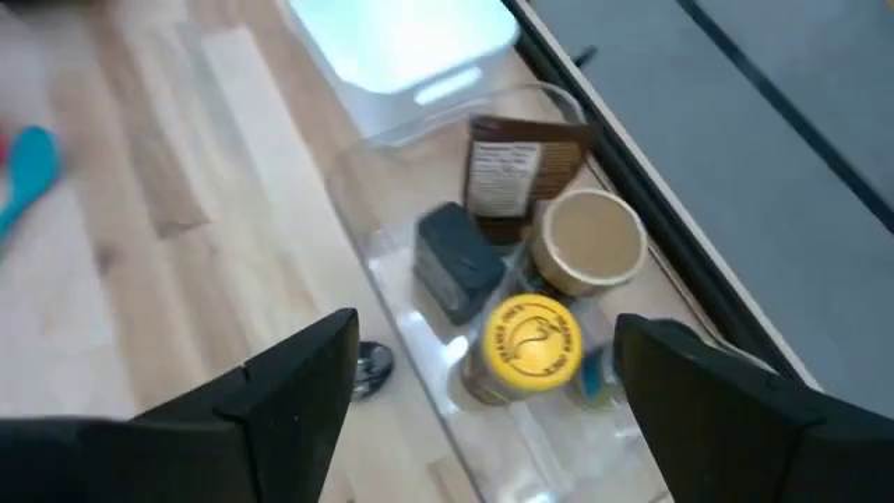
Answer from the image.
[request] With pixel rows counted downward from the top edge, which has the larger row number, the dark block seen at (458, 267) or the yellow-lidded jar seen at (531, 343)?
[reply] the yellow-lidded jar
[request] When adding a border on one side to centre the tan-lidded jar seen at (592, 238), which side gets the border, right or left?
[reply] right
